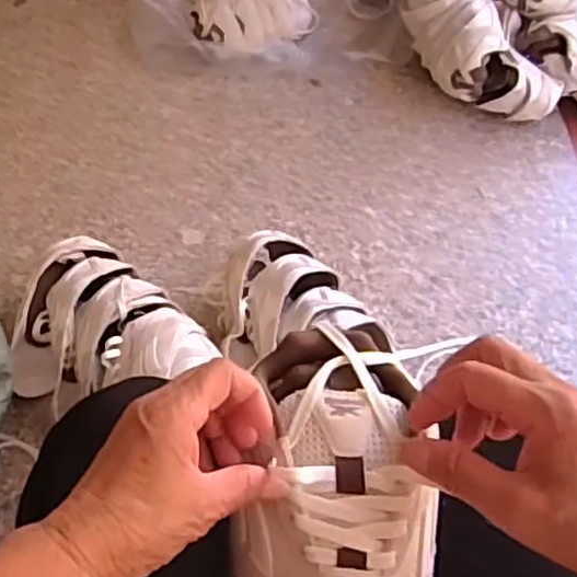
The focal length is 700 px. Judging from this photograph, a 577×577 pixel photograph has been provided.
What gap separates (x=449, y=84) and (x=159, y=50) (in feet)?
1.672

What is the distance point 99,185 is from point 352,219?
0.405 m

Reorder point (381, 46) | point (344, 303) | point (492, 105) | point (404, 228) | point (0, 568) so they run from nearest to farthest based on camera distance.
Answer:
point (0, 568) < point (344, 303) < point (404, 228) < point (492, 105) < point (381, 46)

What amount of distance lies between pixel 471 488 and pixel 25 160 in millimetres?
962

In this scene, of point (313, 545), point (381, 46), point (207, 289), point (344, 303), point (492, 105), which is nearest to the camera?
point (313, 545)

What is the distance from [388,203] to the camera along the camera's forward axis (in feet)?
3.716

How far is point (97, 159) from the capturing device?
111.2cm

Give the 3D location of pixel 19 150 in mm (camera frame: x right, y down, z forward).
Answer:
(-448, -230, 1107)

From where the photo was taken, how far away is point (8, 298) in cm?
95.8

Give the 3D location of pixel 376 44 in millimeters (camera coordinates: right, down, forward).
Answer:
(170, -481, 1372)

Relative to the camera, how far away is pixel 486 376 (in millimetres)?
354

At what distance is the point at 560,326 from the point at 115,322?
61.6 centimetres

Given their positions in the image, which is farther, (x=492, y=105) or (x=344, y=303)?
(x=492, y=105)

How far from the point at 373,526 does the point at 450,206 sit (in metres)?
0.825

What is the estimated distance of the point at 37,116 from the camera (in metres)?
1.157

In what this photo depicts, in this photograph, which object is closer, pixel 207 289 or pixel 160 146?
pixel 207 289

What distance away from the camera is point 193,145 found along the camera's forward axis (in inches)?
45.76

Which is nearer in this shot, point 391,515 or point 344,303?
point 391,515

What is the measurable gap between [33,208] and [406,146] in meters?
0.631

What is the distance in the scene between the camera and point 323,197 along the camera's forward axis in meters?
1.125

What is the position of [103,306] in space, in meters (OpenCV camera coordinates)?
(-0.224, 0.021, 0.830)

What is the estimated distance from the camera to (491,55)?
1191mm

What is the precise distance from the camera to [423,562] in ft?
1.359
